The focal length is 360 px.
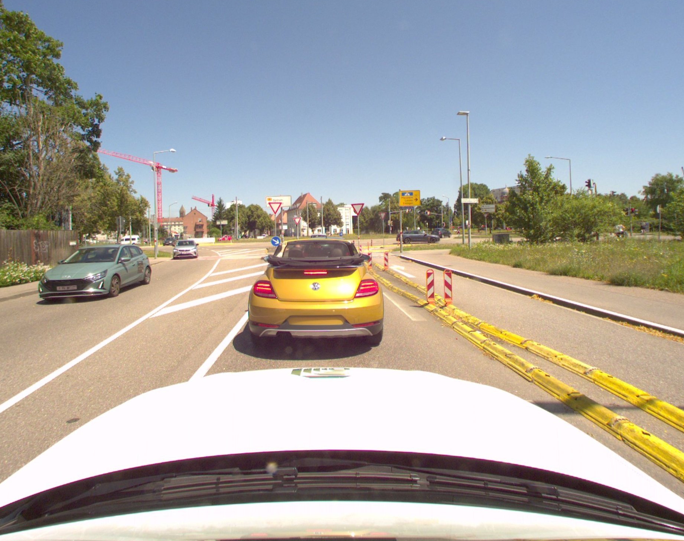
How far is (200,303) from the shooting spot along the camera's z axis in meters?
8.04

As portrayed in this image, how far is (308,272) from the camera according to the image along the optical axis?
4.72 m

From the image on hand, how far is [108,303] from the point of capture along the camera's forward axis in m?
8.61

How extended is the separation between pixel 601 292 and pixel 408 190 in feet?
60.2

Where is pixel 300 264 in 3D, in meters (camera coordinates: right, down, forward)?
(-0.56, -0.08, 4.72)

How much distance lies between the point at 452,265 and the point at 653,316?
918 cm

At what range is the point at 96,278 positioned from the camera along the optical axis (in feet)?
30.9

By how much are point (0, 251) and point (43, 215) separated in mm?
4172

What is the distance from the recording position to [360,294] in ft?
15.3

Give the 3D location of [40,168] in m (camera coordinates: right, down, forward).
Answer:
(-14.61, -4.81, 15.94)

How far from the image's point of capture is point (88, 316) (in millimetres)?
7105

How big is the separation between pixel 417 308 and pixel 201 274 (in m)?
10.3

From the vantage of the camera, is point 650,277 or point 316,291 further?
point 650,277

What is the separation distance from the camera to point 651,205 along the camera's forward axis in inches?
3111

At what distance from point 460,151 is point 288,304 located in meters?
32.3

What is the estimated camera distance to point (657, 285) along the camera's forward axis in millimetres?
8510

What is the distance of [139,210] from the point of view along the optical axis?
113 ft

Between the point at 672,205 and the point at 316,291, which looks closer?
the point at 316,291

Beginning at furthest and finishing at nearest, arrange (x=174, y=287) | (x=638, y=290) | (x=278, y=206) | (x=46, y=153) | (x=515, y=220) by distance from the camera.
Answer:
(x=515, y=220)
(x=278, y=206)
(x=46, y=153)
(x=174, y=287)
(x=638, y=290)

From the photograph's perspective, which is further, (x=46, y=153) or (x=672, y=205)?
(x=672, y=205)

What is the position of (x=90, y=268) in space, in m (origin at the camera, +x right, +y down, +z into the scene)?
(-6.97, -0.06, 9.52)

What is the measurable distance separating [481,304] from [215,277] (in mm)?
9503

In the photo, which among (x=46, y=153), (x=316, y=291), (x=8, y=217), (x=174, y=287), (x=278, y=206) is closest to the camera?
(x=316, y=291)
